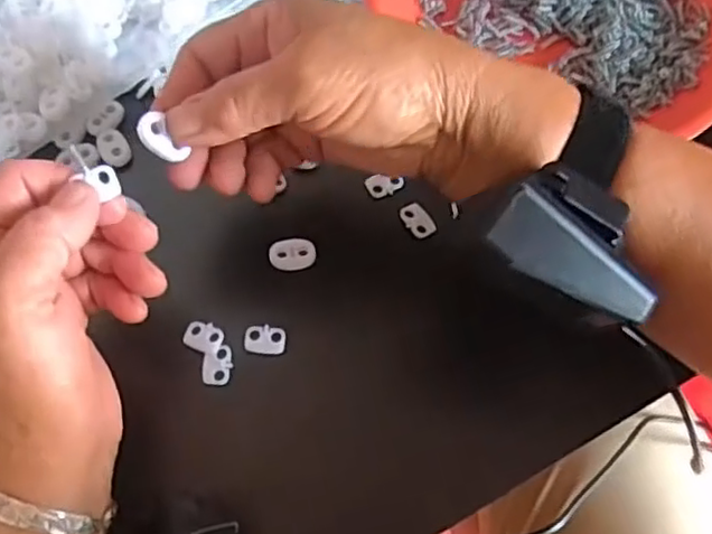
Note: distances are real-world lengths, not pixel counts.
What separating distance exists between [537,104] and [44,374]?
7.60 inches

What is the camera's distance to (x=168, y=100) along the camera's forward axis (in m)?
0.28

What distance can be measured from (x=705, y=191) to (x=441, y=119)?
9.6 centimetres

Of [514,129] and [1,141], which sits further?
[1,141]

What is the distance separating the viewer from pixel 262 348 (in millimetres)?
328

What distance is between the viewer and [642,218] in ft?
0.86

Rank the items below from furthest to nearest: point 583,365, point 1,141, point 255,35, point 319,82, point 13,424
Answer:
point 583,365, point 1,141, point 255,35, point 319,82, point 13,424

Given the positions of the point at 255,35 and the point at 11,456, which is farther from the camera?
the point at 255,35

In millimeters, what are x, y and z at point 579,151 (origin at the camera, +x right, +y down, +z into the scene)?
(79, -41, 259)

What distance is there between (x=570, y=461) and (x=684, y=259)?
0.27m

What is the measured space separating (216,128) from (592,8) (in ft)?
0.80

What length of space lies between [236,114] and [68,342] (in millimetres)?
100

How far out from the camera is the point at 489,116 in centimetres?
25.9

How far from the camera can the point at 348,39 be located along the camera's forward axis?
25.2 cm

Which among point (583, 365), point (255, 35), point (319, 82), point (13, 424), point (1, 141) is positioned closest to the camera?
point (13, 424)

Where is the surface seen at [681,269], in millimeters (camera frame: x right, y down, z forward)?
(116, 1, 267)

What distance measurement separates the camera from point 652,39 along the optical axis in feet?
1.28

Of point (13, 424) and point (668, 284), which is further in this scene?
point (668, 284)

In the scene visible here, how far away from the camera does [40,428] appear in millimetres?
224

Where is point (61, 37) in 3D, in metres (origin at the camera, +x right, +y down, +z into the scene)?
(-0.151, -0.118, 0.350)

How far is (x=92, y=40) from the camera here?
359mm

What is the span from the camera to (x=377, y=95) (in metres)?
0.25
